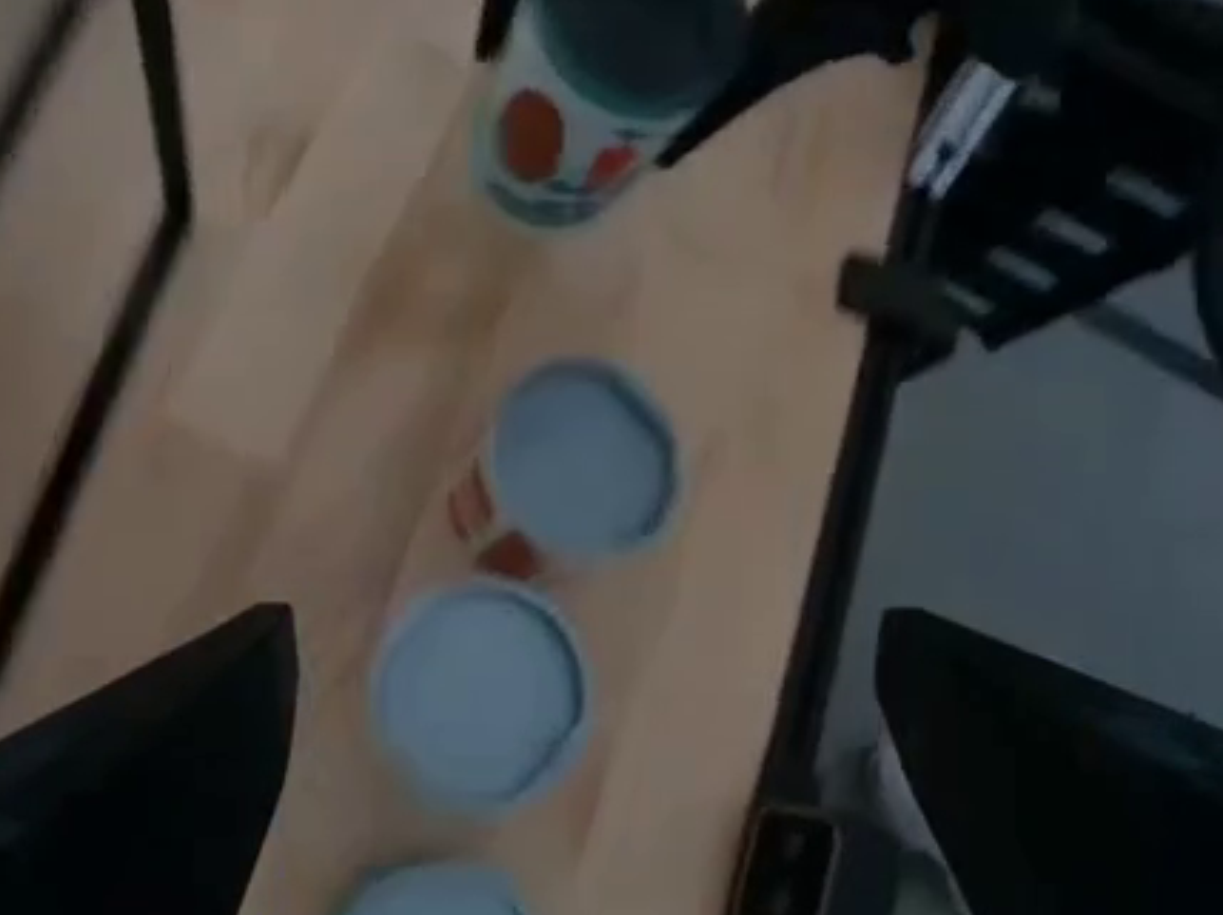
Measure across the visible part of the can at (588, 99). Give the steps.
True span ≈ 6.5 cm
Opposite edges: (486, 99), (711, 99)
Apparent span = 711 − 486 = 225 px
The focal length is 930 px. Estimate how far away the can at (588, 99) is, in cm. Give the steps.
Depth = focal length × true span / apparent span = 930 × 6.5 / 225 = 26.9 cm
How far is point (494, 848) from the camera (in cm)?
30.6
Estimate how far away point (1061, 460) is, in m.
1.558
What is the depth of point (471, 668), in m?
0.266
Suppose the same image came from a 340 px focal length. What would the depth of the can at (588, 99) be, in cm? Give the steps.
Depth = focal length × true span / apparent span = 340 × 6.5 / 225 = 9.8 cm
